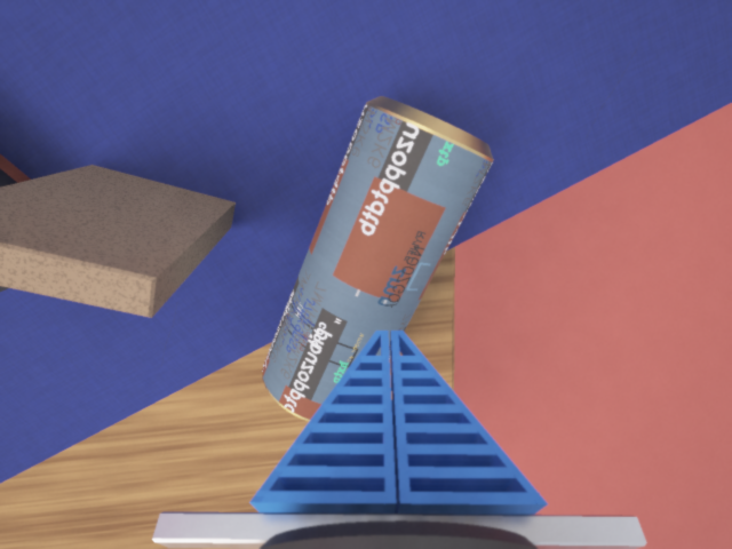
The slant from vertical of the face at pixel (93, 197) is 0°.
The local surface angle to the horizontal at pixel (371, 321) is 10°.
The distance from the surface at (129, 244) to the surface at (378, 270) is 3.1 inches.
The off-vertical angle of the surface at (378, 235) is 75°.
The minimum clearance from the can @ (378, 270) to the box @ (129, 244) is 1.4 inches.
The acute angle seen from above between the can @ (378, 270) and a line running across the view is 67°.
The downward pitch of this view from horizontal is 67°.
